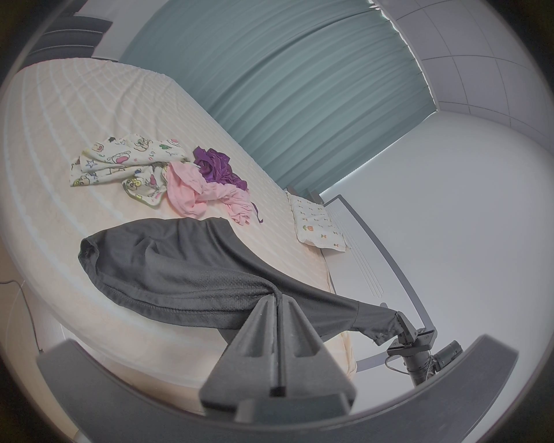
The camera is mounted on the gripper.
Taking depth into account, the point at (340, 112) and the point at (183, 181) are six feet apart.
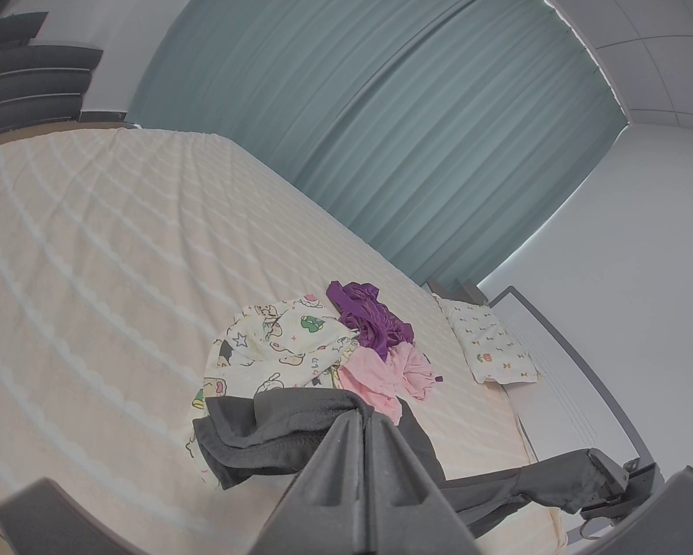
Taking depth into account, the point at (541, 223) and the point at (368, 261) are five feet apart.
